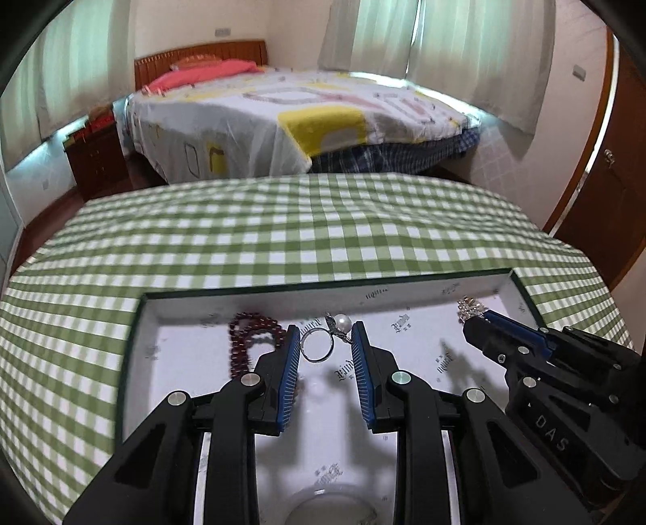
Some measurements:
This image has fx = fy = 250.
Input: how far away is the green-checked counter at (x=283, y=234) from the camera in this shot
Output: Approx. 24.5 cm.
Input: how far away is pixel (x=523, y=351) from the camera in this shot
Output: Approx. 9.0 cm.
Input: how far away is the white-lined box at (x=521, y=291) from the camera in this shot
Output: Approx. 18.4 cm.
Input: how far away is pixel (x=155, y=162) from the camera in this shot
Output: Approx. 93.3 cm.
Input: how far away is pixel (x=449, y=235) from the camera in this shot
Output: Approx. 26.3 cm.
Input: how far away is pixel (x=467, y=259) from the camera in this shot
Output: Approx. 24.5 cm.
